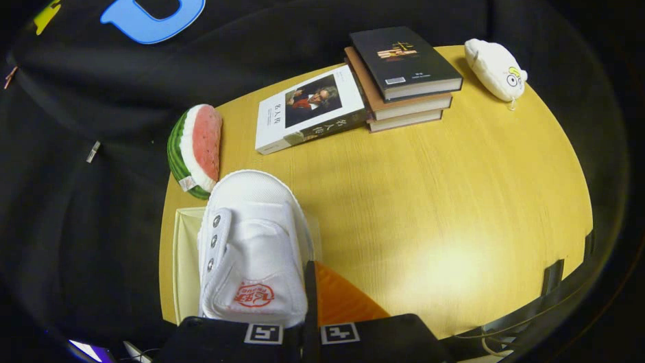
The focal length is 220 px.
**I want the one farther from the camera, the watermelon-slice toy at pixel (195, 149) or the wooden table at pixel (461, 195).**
That's the watermelon-slice toy.

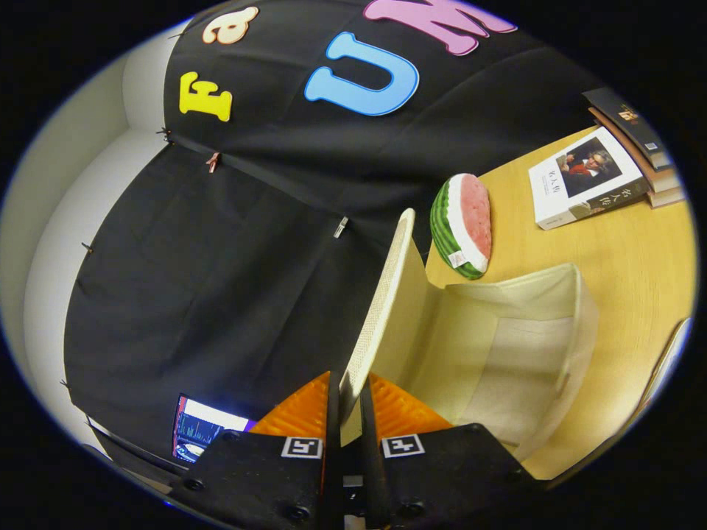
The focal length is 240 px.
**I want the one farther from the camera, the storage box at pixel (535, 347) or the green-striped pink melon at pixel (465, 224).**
That's the green-striped pink melon.

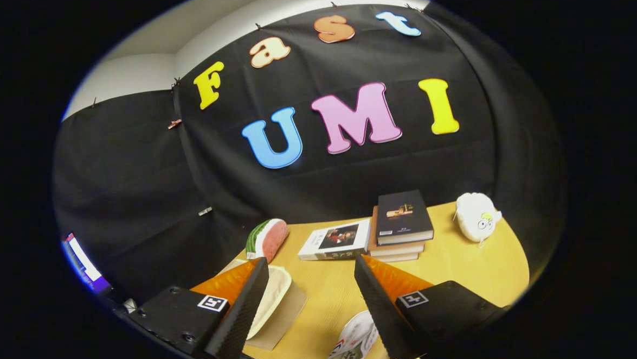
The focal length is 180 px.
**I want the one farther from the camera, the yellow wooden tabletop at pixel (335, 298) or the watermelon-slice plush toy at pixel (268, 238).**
That's the watermelon-slice plush toy.

